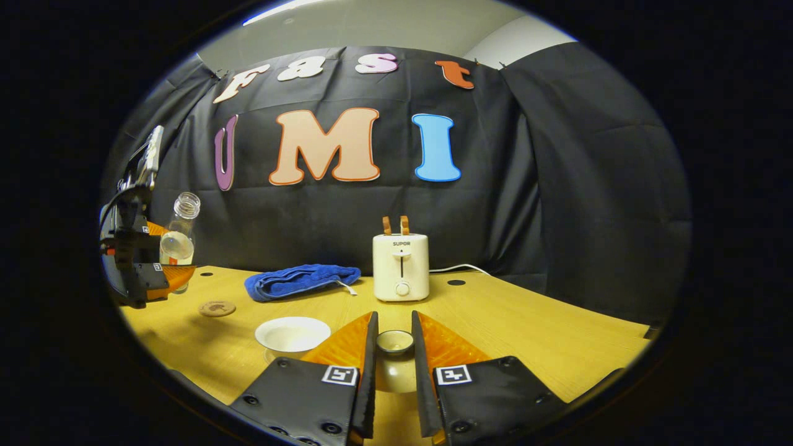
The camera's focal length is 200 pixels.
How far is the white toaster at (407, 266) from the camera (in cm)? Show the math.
Actual size ~ 13.0 cm
Edge pixels: (373, 268), (428, 266)
Apparent size = sqrt((428 - 373)**2 + (268 - 266)**2) = 55 px
Distance = focal length * actual size / apparent size = 200 * 13.0 / 55 = 47.3 cm
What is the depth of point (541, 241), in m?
0.615
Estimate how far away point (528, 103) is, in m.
0.623
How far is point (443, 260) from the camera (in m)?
0.710
